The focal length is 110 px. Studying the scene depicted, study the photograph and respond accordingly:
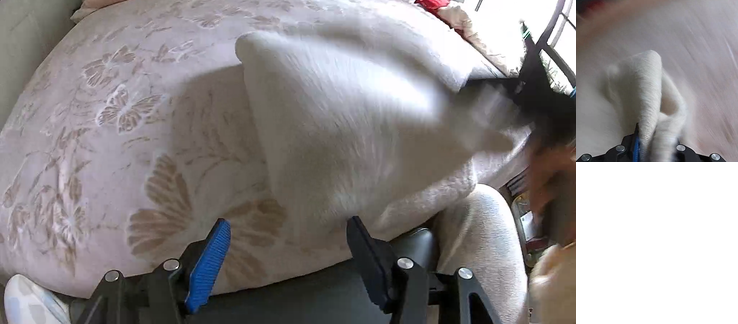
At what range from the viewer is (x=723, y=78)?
218 millimetres

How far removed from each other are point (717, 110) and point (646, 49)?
1.055 feet

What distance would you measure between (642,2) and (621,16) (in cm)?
22.8

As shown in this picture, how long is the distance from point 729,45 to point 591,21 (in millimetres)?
1421

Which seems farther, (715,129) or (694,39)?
(694,39)

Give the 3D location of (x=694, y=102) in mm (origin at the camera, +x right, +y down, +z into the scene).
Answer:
(73, 40, 212)

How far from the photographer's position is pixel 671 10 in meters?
0.64

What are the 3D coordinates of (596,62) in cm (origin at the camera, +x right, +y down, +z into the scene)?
(-32.2, -10.9, 54.6)

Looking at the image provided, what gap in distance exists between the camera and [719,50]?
10.82 inches

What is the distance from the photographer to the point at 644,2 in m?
0.85

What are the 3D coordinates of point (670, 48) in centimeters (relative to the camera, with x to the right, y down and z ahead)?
(4.4, -10.8, 36.0)

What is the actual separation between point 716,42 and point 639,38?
33.8cm

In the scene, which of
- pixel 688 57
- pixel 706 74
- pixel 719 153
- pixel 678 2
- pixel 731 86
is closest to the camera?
pixel 719 153

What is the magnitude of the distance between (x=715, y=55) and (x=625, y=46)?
0.40m

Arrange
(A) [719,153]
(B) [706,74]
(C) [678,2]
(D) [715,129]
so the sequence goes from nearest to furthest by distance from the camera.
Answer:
1. (A) [719,153]
2. (D) [715,129]
3. (B) [706,74]
4. (C) [678,2]

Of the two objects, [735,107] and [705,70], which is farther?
[705,70]

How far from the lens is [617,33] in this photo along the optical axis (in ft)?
2.38

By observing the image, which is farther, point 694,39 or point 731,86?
point 694,39

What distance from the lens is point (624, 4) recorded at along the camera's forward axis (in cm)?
83.3

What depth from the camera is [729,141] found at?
5.49 inches

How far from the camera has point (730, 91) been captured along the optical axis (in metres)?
0.19

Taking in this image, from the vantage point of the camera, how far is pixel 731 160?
11.9 cm

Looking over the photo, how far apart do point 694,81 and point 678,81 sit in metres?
0.04
